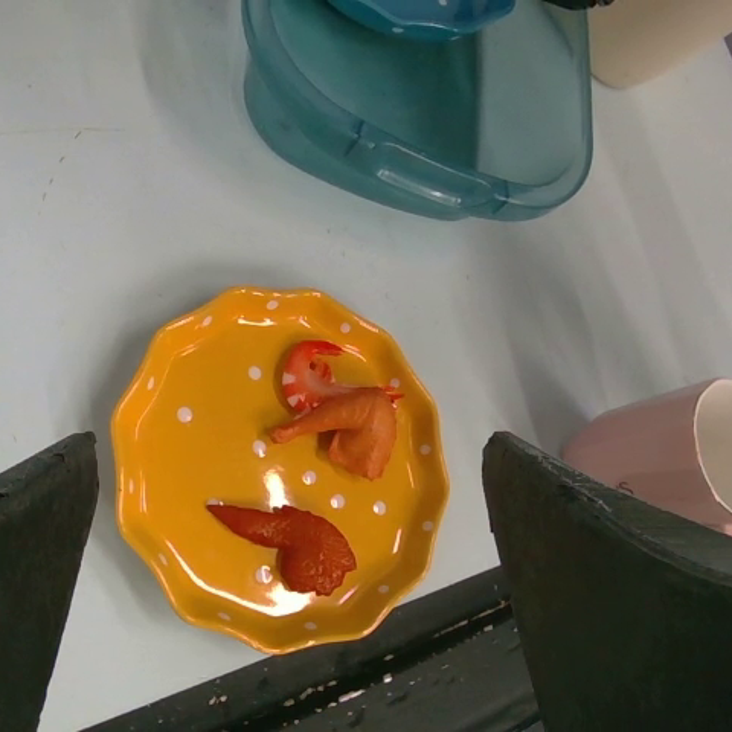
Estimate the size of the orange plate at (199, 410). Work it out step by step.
Actual span ≈ 19.3 cm
Edge pixels: (268, 291), (293, 650)
Span in pixels = √((293 − 268)² + (650 − 291)²) = 360 px
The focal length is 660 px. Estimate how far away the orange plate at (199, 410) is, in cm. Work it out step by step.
Depth = focal length × actual span ÷ span in pixels = 660 × 19.3 ÷ 360 = 35.4 cm
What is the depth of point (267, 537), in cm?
34.7
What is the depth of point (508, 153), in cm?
47.3
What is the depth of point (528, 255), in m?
0.51
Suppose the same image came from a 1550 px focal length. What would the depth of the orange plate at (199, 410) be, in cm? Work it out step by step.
Depth = focal length × actual span ÷ span in pixels = 1550 × 19.3 ÷ 360 = 83.1 cm
